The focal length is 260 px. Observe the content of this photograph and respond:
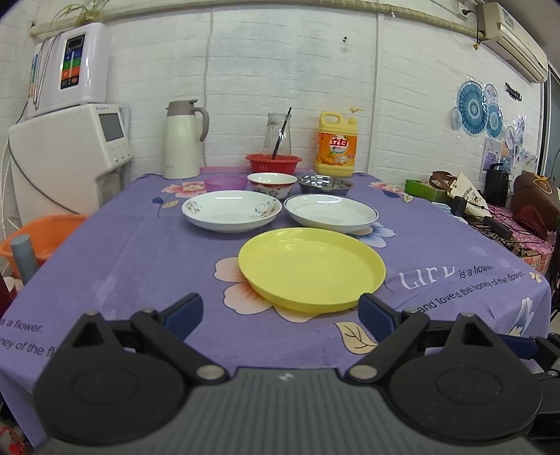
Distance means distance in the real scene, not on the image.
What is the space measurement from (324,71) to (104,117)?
2.615 ft

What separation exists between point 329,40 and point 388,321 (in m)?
1.06

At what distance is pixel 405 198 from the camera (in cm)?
67.7

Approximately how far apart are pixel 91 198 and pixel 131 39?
614 millimetres

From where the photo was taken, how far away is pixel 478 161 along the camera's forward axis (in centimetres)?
119.6

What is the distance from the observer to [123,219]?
1.440 ft

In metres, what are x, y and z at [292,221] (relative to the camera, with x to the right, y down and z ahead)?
(0.006, -0.021, 0.484)

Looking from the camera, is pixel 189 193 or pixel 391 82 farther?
pixel 391 82

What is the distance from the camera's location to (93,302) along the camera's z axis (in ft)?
0.74

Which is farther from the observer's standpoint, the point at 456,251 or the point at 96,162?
the point at 96,162

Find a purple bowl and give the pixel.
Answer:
(225,182)

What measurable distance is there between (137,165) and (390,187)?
0.92 m

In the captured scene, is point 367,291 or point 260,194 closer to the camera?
point 367,291

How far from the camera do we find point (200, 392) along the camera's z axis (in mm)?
50

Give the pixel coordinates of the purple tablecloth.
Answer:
[123,258]

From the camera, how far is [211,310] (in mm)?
248

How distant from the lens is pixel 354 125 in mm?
869

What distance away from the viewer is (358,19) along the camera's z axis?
30.79 inches

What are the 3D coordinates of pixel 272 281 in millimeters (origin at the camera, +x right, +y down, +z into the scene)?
(-19, 57, 299)
